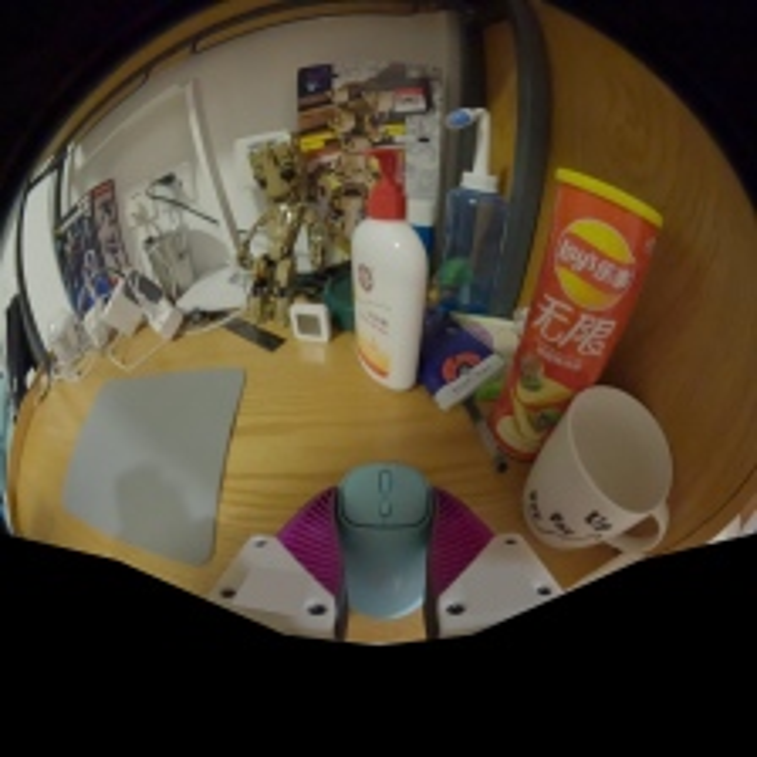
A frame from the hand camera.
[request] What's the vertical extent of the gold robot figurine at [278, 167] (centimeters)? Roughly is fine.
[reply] I'd say 22 cm.
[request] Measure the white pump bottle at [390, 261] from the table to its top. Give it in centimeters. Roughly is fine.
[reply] I'd say 17 cm.
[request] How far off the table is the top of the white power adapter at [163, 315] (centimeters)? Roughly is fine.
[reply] It reaches 9 cm.
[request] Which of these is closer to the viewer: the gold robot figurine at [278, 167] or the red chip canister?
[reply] The red chip canister is closer.
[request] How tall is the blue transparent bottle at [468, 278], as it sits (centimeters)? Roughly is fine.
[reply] It's 21 cm tall.
